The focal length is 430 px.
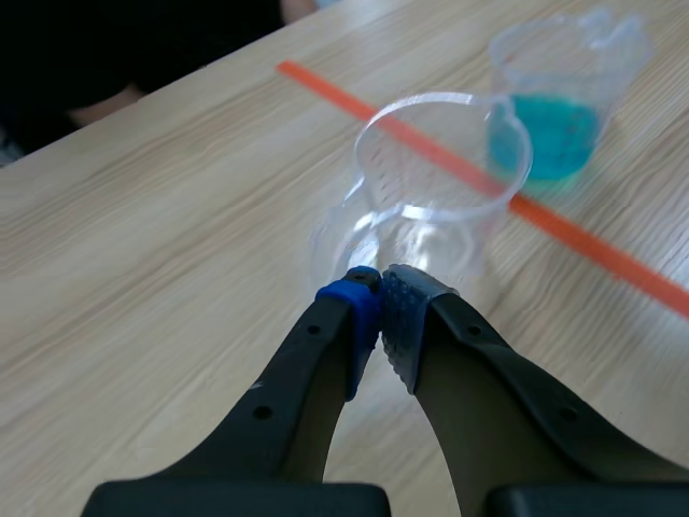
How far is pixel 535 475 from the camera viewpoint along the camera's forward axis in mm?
63

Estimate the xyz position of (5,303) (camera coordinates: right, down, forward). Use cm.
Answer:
(-24.6, 2.6, 30.2)

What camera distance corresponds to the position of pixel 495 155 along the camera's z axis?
319mm

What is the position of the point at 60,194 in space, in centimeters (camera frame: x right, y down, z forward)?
(-24.9, -6.4, 36.4)

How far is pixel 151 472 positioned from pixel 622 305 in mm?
289

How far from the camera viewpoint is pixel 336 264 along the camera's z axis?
0.965 feet

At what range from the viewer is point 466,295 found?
0.27 metres

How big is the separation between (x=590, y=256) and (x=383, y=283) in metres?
0.22

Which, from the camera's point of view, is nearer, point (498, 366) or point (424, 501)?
point (498, 366)

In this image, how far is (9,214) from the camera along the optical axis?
35.5 centimetres

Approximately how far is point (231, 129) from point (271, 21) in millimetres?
329

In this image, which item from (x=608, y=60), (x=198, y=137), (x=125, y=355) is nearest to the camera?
(x=125, y=355)

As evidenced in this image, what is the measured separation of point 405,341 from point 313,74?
0.40 m

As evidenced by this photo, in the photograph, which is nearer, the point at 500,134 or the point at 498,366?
the point at 498,366

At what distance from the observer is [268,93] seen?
422 mm

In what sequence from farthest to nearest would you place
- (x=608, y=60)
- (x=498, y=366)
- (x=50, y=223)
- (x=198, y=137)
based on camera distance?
(x=198, y=137), (x=50, y=223), (x=608, y=60), (x=498, y=366)

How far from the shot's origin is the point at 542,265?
0.28 m

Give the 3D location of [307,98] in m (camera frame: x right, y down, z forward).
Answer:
(-0.039, -0.165, 0.411)

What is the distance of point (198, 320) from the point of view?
0.914 feet

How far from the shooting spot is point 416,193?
32.6cm

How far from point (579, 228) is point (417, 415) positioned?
174 millimetres

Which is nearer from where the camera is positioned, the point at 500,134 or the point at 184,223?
the point at 500,134

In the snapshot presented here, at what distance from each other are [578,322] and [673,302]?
60 millimetres
